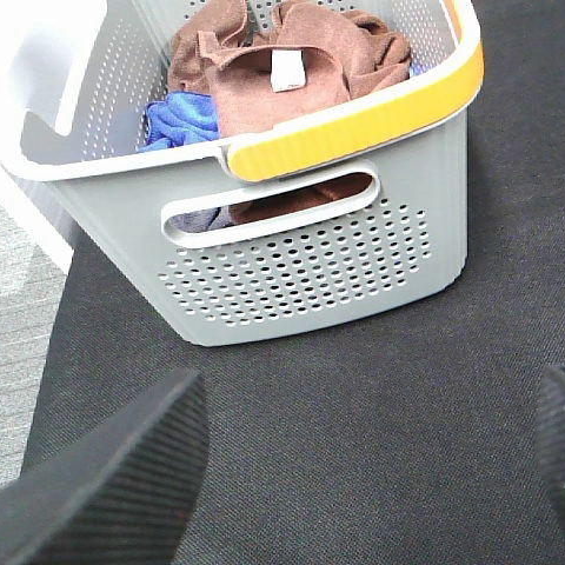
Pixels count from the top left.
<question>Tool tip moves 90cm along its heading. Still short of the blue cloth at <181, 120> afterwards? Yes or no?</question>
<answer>No</answer>
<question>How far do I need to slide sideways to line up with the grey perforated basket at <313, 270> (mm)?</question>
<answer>Left: 33mm</answer>
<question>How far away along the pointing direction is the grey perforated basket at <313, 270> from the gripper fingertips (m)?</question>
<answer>0.251m</answer>
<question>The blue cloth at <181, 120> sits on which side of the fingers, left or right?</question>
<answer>Left</answer>
